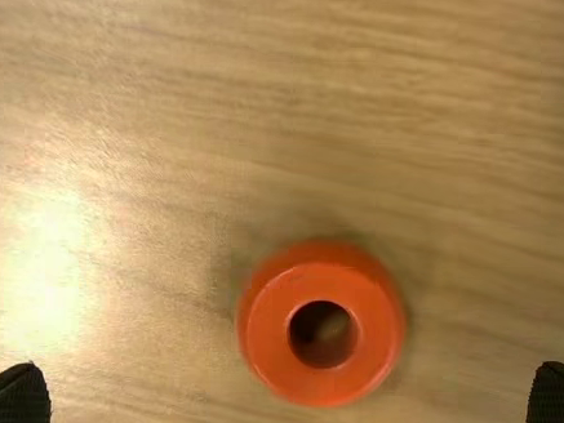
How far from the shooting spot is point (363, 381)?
12.4 centimetres

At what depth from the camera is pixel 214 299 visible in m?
0.144

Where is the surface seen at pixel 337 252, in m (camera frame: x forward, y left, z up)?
(0.125, -0.014, -0.010)

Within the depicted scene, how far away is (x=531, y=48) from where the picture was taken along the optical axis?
5.19 inches

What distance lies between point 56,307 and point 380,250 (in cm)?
9.5

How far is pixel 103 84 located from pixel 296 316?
84 millimetres

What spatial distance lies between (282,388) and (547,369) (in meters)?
0.062

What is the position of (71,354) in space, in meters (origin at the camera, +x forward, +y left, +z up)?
(0.148, 0.062, -0.042)

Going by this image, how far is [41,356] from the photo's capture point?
0.487ft

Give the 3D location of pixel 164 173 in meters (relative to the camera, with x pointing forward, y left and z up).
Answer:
(0.140, 0.033, 0.011)

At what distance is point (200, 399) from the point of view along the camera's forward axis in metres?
0.148

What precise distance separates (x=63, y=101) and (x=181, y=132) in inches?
1.34

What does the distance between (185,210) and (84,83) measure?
0.045m

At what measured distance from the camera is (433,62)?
0.133 metres

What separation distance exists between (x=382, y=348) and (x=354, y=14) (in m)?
0.087

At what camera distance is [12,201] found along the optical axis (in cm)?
14.3

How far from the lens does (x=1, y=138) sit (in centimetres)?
14.1

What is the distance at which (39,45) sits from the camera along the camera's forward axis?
0.138 meters
